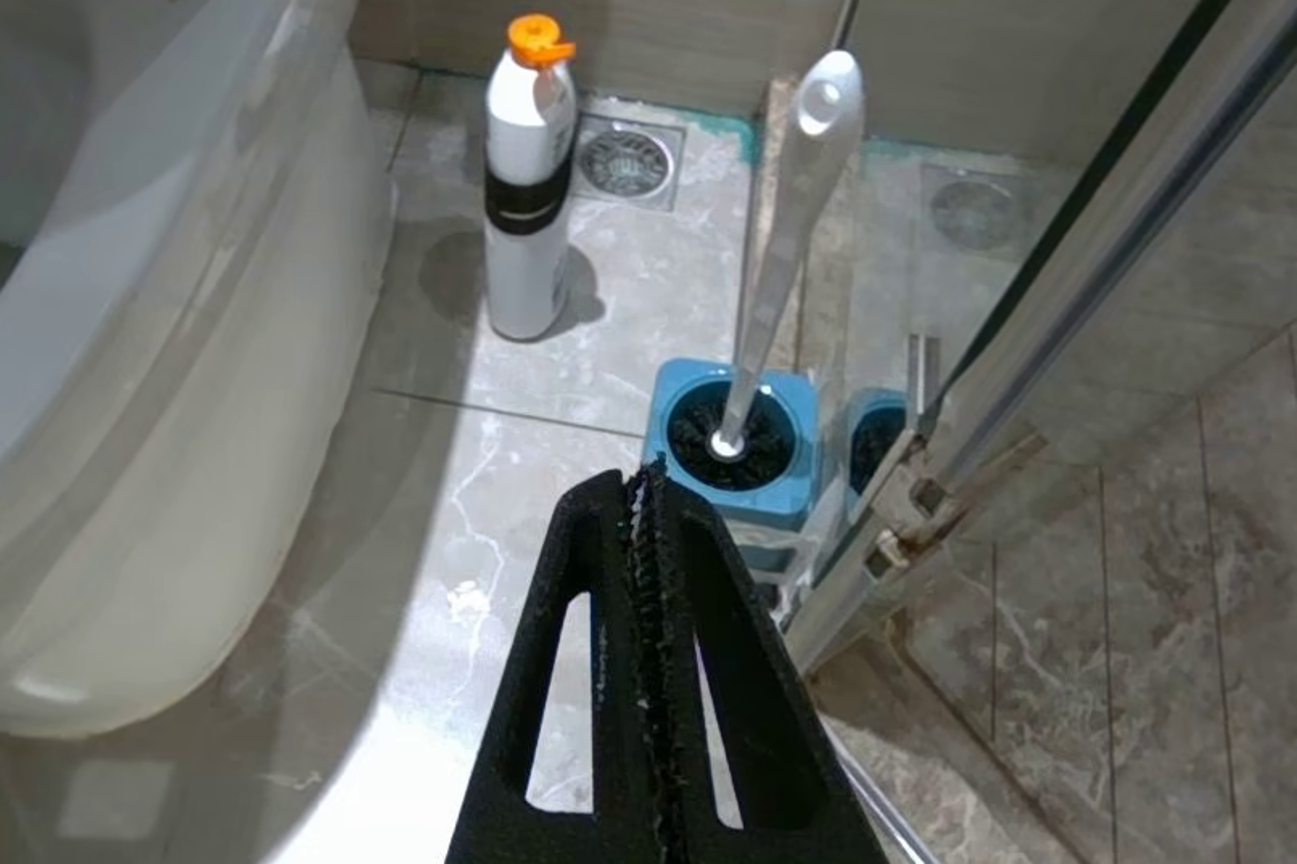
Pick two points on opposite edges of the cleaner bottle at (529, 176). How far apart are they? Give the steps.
Real size ≈ 6.2 cm
Edge pixels: (485, 176), (572, 177)
Apparent size = √((572 − 485)² + (177 − 176)²) = 87 px
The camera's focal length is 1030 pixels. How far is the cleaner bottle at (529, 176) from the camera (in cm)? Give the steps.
Distance = focal length × real size ÷ apparent size = 1030 × 6.2 ÷ 87 = 73.4 cm
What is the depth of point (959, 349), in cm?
39.5
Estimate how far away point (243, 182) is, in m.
0.449
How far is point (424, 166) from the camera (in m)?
0.918
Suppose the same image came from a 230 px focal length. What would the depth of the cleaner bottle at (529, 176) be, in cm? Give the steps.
Distance = focal length × real size ÷ apparent size = 230 × 6.2 ÷ 87 = 16.4 cm
